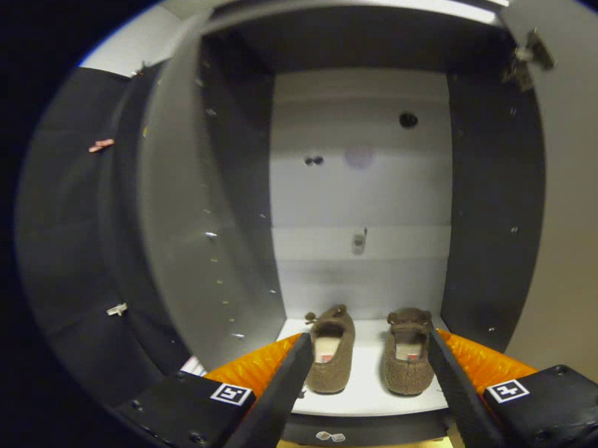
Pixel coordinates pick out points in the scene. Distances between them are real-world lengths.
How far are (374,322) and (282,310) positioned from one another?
0.646 ft

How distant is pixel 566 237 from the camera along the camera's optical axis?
11.1 cm

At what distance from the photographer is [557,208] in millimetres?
123

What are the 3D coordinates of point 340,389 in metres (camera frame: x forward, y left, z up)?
(0.261, -0.036, -0.258)

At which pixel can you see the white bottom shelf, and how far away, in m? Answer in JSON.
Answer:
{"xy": [367, 398], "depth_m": 0.252}

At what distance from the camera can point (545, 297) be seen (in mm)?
130

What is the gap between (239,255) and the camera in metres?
0.35

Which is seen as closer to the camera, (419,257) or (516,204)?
(516,204)

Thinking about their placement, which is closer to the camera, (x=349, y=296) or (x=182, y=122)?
(x=182, y=122)

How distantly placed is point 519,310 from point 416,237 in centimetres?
27.0

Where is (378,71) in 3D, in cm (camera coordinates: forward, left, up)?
(39.8, -13.3, 36.9)

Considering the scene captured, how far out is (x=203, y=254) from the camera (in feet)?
0.88

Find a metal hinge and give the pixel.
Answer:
[528, 56]

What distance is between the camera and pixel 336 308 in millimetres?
471

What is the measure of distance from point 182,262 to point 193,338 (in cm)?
9.2

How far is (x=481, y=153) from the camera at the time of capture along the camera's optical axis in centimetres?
26.8

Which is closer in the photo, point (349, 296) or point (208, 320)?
point (208, 320)

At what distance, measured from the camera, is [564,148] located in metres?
0.10

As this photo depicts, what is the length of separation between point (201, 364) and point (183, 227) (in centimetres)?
16.9
